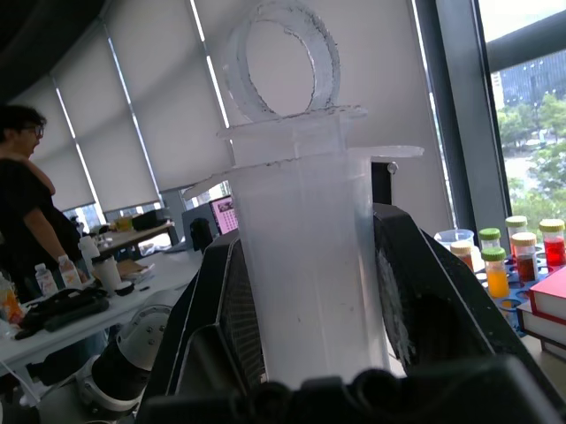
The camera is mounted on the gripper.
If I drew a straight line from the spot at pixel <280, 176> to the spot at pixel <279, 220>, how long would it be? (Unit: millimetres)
10 mm
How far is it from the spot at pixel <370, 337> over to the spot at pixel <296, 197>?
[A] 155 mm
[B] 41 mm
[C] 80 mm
[B] 41 mm
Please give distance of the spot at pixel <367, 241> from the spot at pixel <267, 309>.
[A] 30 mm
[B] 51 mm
[A] 30 mm
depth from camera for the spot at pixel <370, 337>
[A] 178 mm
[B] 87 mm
[B] 87 mm
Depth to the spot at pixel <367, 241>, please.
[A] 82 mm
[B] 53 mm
[A] 82 mm
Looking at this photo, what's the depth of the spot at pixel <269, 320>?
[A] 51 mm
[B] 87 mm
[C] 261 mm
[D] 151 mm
[B] 87 mm
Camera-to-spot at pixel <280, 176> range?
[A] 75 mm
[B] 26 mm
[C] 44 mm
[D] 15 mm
[A] 75 mm
